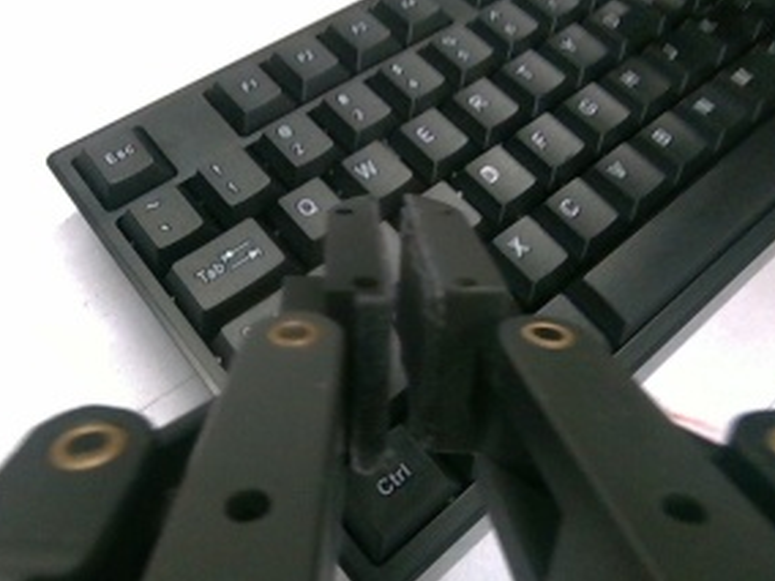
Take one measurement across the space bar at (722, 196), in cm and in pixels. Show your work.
Physical size ~ 1.7 cm
Endpoints: (703, 175), (750, 228)
Apparent size = sqrt((750 - 703)**2 + (228 - 175)**2) = 71 px
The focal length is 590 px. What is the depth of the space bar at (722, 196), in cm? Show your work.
Distance = focal length * physical size / apparent size = 590 * 1.7 / 71 = 14.1 cm
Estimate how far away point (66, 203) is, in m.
0.16
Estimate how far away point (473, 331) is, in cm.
7.5
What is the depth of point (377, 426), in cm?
8.1
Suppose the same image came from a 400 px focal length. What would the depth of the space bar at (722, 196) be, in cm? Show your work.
Distance = focal length * physical size / apparent size = 400 * 1.7 / 71 = 9.6 cm
